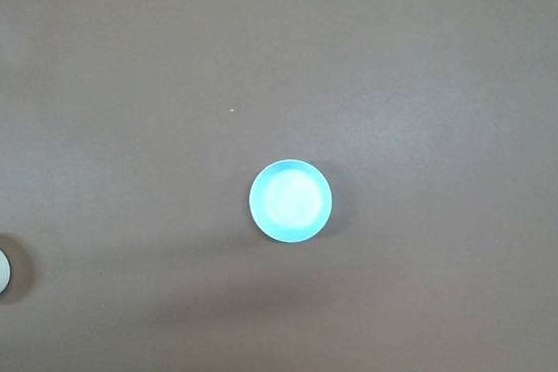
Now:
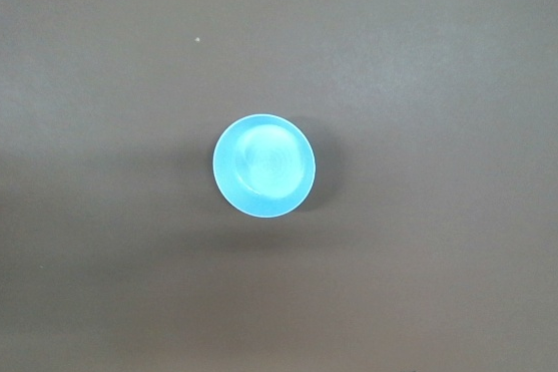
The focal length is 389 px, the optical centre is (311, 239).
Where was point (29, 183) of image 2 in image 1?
[96, 233]
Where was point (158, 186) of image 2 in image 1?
[203, 226]
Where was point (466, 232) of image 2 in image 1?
[461, 242]
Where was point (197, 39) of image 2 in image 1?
[232, 110]
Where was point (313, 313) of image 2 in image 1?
[338, 326]
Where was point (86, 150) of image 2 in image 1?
[144, 202]
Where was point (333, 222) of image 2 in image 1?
[349, 244]
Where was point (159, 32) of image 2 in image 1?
[203, 107]
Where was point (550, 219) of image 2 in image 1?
[529, 225]
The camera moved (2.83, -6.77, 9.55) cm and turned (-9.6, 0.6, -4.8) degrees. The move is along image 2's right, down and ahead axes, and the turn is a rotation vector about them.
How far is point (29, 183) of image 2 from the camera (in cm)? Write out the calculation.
Same point in image 1: (96, 233)
Lens distortion: small
Without the rotation = (96, 233) rotated by (9.6, -0.6, 4.8) degrees = (90, 148)
Parallax in x = 90 − 29 = 61 px
Pixels from centre = 90 − 311 = -221 px
Depth = (focal length × move right − pixels from centre × move ahead) ÷ parallax = (389 × 2.83 − (-221) × 9.55) ÷ 61 = (1100.87 − (-2110.55)) ÷ 61 = 3211.42 ÷ 61 = 52.6 cm
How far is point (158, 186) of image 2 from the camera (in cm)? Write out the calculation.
Same point in image 1: (203, 226)
Lens distortion: small
Without the rotation = (203, 226) rotated by (9.6, -0.6, 4.8) degrees = (200, 150)
Parallax in x = 200 − 158 = 42 px
Pixels from centre = 200 − 311 = -111 px
Depth = (focal length × move right − pixels from centre × move ahead) ÷ parallax = (389 × 2.83 − (-111) × 9.55) ÷ 42 = (1100.87 − (-1060.05)) ÷ 42 = 2160.92 ÷ 42 = 51.5 cm
